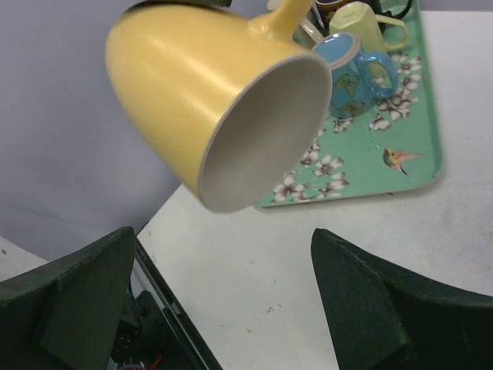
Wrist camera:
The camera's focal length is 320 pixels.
### Moving 60 cm along the pointing direction, do the gripper's fingertips overshoot the handle at (375, 57)?
Yes.

### Could you check whether the gripper is right or left of the tray at (384, 151) in this image?
left

### In image coordinates, must the handle at (375, 57) move up or down to reach the tray at (384, 151)?
down

### Which side of the frame should the handle at (375, 57) be slid toward to align with the gripper?
left

